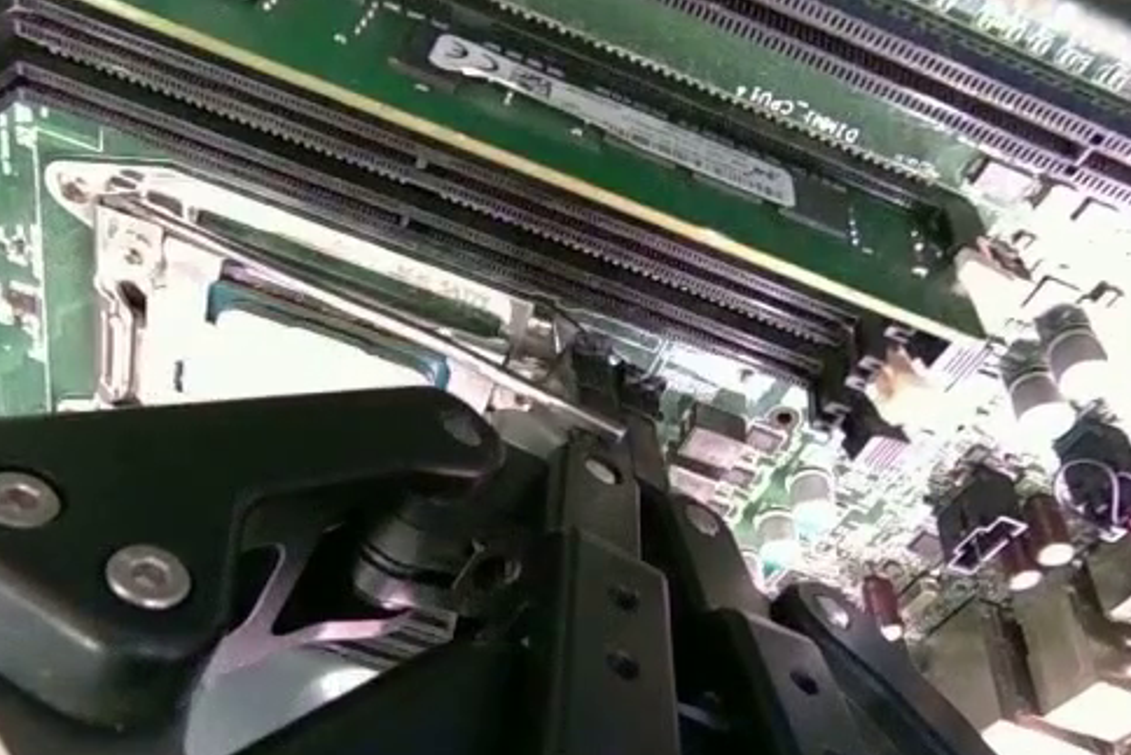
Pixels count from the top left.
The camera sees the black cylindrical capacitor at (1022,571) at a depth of 16.7 cm.
